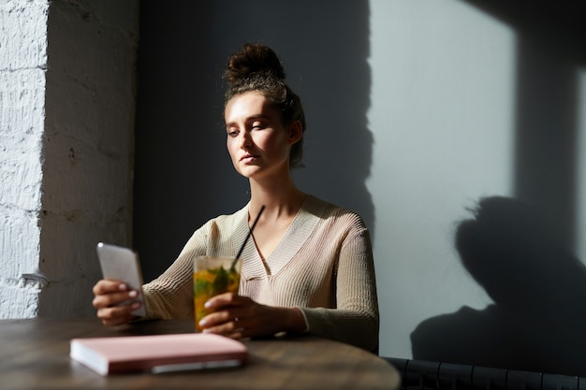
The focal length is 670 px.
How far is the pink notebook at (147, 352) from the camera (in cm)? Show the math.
Edges: (71, 357), (246, 349)
Actual span ≈ 22.7 cm
Span in pixels = √((246 - 71)² + (357 - 349)²) = 175 px
Distance = focal length · actual span / span in pixels = 670 · 22.7 / 175 = 86.9 cm
